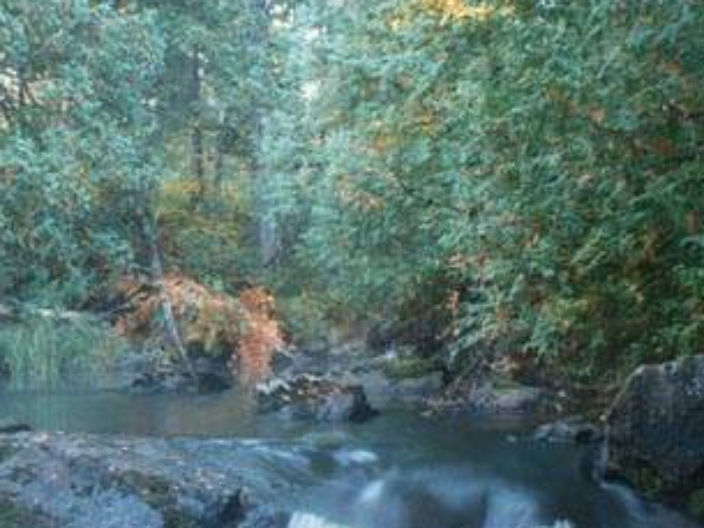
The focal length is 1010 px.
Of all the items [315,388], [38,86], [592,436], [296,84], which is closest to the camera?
[592,436]

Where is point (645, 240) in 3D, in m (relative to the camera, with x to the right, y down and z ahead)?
(2.16, -0.16, 7.68)

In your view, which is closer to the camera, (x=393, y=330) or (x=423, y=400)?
(x=423, y=400)

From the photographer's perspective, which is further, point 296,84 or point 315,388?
point 296,84

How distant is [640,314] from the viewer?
8.98m

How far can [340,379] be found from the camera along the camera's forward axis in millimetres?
15191

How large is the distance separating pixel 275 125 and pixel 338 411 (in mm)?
8082

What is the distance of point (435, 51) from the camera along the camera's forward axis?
34.2 feet

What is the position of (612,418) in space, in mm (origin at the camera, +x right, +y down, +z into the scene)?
(2102, 1261, 8294)

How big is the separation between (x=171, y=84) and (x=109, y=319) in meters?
6.00

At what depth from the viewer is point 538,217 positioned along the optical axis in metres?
8.06

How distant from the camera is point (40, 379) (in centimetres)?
1613

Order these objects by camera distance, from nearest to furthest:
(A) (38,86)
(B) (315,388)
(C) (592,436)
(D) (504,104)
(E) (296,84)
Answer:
(D) (504,104), (C) (592,436), (B) (315,388), (A) (38,86), (E) (296,84)

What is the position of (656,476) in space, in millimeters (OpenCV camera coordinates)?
(2307, 1622, 7787)

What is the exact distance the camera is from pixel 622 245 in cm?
768

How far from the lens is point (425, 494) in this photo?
27.6 ft

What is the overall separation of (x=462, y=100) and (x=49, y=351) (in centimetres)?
915

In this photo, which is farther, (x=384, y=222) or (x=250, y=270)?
(x=250, y=270)

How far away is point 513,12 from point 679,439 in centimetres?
342

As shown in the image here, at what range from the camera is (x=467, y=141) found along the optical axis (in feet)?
29.3

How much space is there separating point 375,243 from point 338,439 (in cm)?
432

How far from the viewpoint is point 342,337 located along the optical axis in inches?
894

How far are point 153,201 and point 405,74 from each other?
912cm
